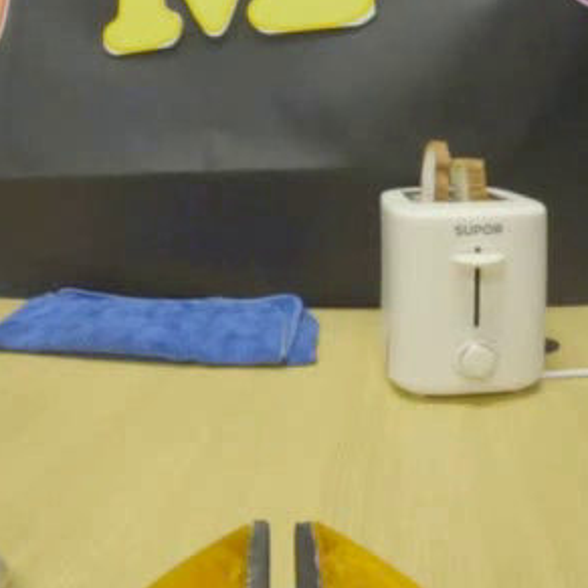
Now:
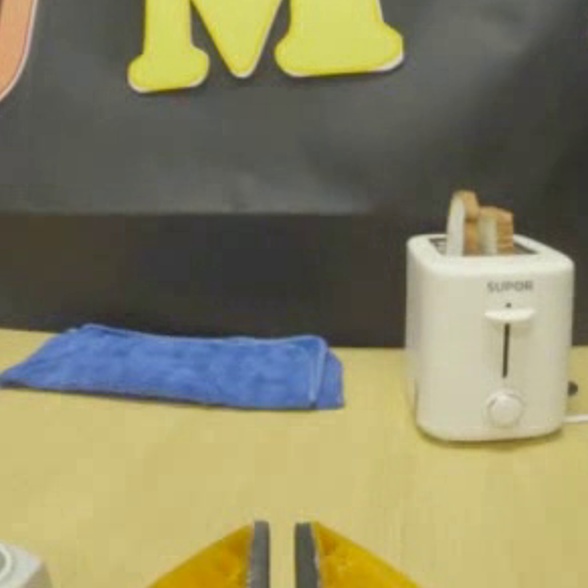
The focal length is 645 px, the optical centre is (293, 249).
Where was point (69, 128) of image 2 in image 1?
[46, 93]
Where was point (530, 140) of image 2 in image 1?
[505, 93]
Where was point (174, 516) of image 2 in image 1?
[131, 467]
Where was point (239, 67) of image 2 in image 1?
[212, 27]
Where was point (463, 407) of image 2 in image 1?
[434, 357]
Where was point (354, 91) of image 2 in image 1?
[326, 48]
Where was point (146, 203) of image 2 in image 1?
[121, 165]
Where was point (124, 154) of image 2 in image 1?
[99, 117]
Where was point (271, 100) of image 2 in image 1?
[244, 58]
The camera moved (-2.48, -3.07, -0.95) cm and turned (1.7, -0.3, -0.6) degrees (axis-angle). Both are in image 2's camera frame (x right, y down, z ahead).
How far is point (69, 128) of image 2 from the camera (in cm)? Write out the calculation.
Same point in image 1: (46, 93)
Lens distortion: too large to triangulate
Depth by eye ≈ 82.5 cm
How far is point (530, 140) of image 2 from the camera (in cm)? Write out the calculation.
Same point in image 1: (505, 93)
Lens distortion: too large to triangulate
Depth by eye ≈ 63.7 cm
